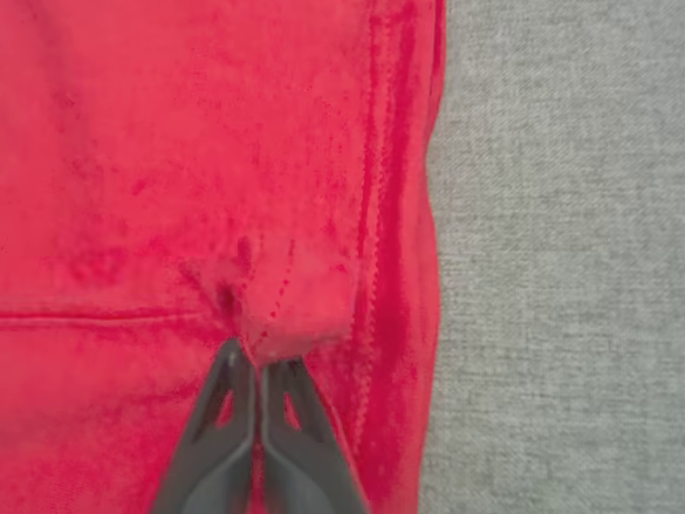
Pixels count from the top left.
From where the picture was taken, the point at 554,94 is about 15 centimetres away.
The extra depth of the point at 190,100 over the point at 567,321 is 3 centimetres.
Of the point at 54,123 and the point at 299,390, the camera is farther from the point at 54,123.
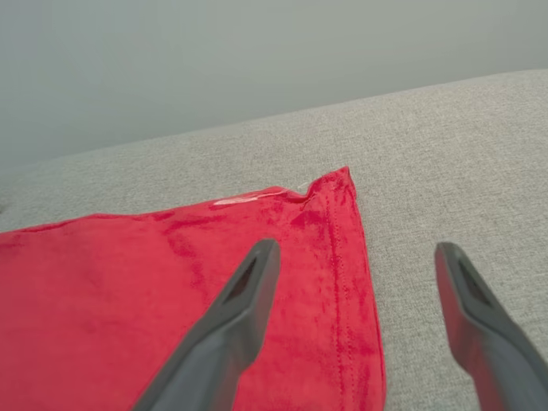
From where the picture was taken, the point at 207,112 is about 62 centimetres away.
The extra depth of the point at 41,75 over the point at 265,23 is 9 centimetres.
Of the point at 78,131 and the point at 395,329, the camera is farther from the point at 78,131.
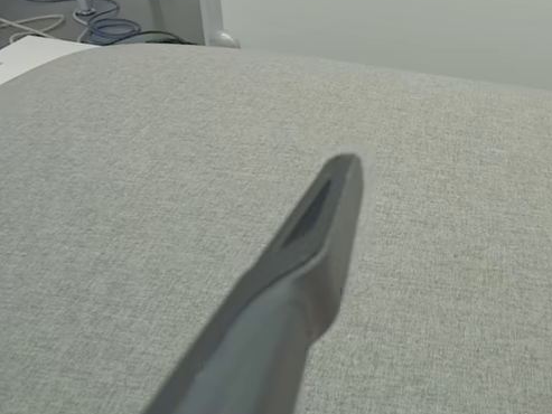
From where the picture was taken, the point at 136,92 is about 43 centimetres away.
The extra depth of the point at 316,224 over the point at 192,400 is 2 centimetres.
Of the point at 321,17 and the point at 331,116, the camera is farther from the point at 321,17.
